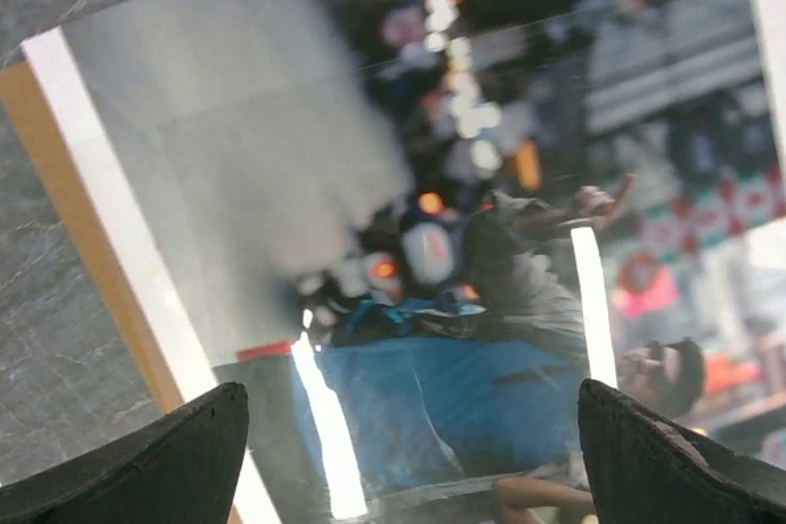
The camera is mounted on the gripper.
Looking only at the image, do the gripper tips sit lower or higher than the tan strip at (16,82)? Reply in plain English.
The gripper tips are lower in the image.
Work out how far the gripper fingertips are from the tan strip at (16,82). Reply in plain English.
About 20.1 centimeters from the tan strip at (16,82).
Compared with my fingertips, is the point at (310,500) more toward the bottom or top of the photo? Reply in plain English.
The point at (310,500) is closer to the bottom edge than the fingertips.
